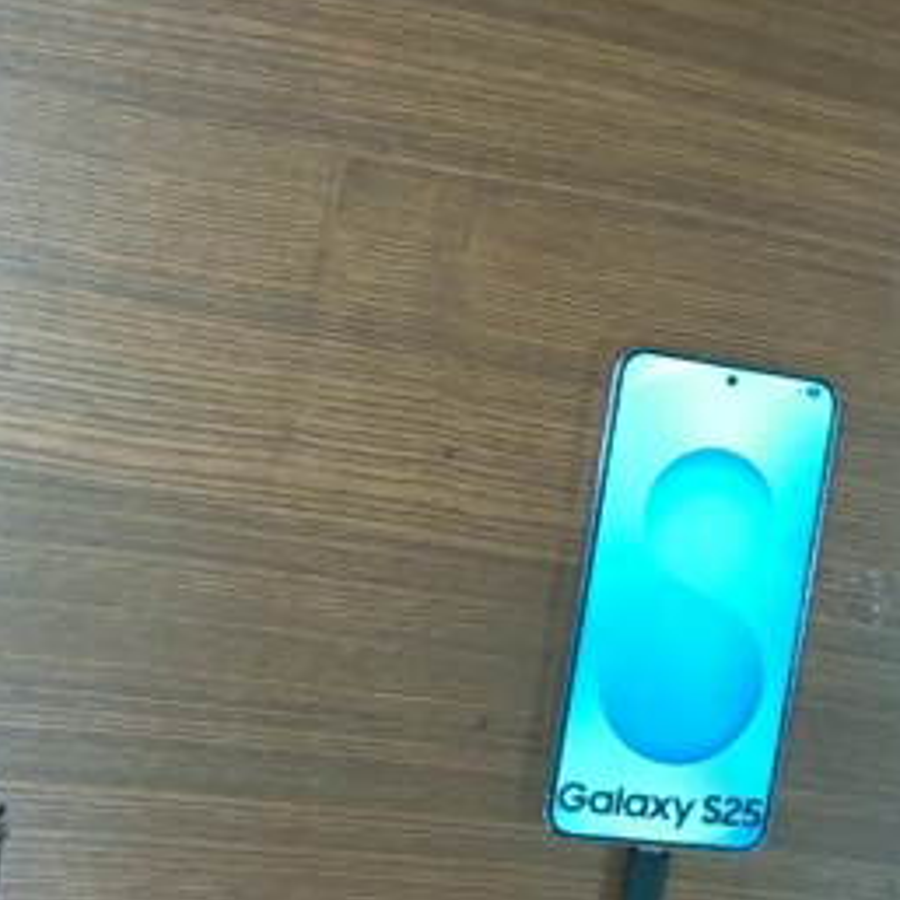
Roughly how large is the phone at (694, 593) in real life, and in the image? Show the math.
True span ≈ 14.6 cm
Opposite edges: (652, 846), (732, 365)
Span in the image = √((732 − 652)² + (846 − 365)²) = 488 px
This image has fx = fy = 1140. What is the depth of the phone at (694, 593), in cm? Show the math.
Distance from the camera = focal length × true span / span in the image = 1140 × 14.6 / 488 = 34.1 cm
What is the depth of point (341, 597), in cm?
32.6
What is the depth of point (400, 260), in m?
0.327
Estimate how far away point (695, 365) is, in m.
0.336
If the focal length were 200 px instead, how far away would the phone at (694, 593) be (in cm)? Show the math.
Distance from the camera = focal length × true span / span in the image = 200 × 14.6 / 488 = 6.0 cm
